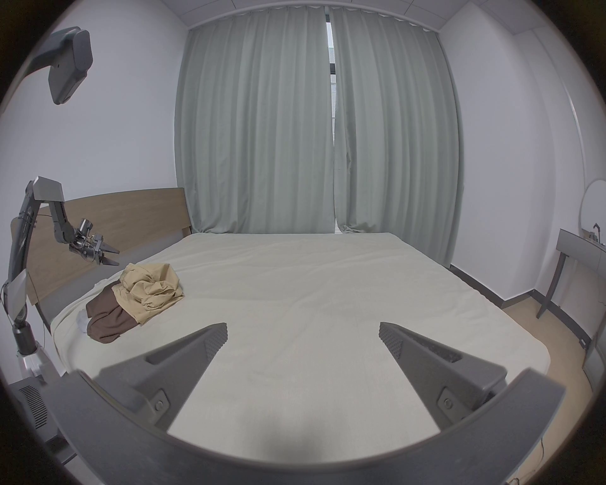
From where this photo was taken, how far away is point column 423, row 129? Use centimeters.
108cm
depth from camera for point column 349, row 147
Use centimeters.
122cm
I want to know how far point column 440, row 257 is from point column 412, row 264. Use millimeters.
1072mm
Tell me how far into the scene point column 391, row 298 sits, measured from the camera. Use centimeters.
54cm
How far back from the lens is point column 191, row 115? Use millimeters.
1125mm
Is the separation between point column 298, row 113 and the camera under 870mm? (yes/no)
No
